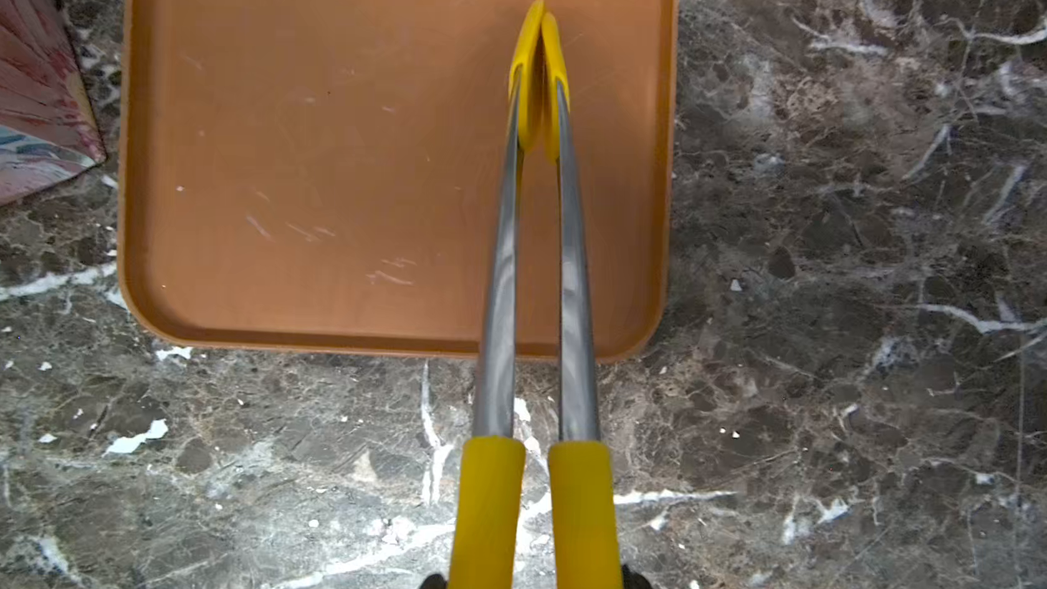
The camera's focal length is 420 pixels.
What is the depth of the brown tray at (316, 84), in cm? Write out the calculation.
True size ≈ 27.7 cm
Edge pixels: (122, 152), (671, 163)
Size in pixels = sqrt((671 - 122)^2 + (163 - 152)^2) = 549 px
Depth = focal length * true size / size in pixels = 420 * 27.7 / 549 = 21.2 cm
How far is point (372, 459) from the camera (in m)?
0.223
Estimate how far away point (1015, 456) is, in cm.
25.2
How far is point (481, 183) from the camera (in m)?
0.224
